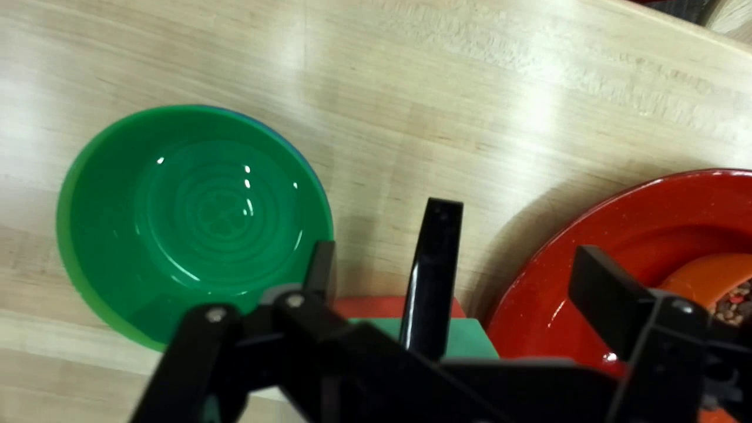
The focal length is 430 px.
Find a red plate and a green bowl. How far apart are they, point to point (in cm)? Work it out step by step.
Red plate: at (547, 277), depth ≈ 25.0 cm
Green bowl: at (193, 205), depth ≈ 23.2 cm
Gap in the image plane ≈ 20.2 cm
Depth gap = 25.0 − 23.2 = 1.8 cm
Distance = √(gap in the image plane² + depth gap²) = √(20.2² + 1.8²) = 20.3 cm
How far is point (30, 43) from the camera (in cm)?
21.7
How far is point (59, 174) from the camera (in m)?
0.24
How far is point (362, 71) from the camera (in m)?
0.23
